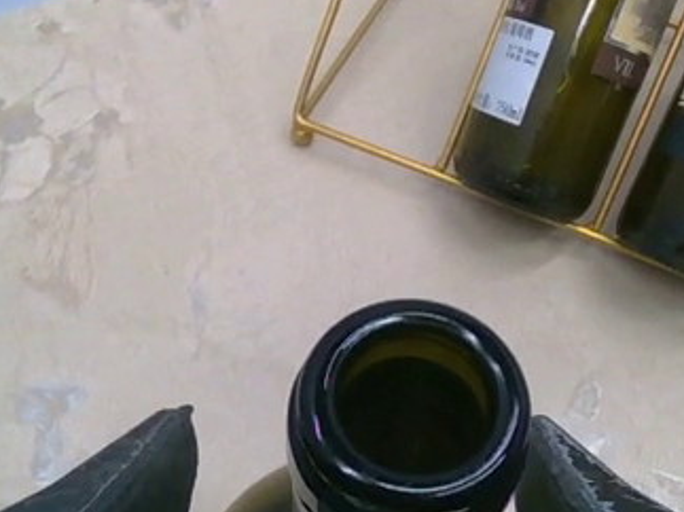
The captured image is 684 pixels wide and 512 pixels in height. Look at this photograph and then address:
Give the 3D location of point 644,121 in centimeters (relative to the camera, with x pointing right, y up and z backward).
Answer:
(14.7, 6.5, -43.3)

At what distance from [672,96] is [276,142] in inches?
8.25

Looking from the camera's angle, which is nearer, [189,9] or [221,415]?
[221,415]

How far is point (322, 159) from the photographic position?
0.499 metres

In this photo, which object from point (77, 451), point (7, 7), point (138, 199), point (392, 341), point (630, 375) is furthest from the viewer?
point (7, 7)

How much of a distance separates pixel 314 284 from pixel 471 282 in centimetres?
7.9

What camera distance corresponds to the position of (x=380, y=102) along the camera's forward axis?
0.526 meters

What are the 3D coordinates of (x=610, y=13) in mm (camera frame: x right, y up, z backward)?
(121, 108, -403)

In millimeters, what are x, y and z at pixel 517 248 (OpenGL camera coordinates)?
(92, 4, -471)

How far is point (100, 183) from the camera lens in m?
0.482

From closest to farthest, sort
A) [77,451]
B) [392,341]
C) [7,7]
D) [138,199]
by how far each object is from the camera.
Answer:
[392,341] → [77,451] → [138,199] → [7,7]

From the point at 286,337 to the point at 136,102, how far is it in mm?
171

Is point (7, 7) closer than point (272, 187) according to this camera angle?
No

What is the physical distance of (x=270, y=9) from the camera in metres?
0.563

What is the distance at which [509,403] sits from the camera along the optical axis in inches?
4.00

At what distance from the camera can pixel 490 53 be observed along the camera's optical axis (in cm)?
44.9

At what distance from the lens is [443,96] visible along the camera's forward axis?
0.531 metres

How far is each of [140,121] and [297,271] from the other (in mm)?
129

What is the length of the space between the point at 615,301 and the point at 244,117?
0.224m

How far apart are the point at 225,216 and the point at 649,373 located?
227mm

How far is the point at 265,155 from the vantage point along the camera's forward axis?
0.499 meters

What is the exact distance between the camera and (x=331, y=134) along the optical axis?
1.590 feet

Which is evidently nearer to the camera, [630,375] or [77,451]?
[77,451]
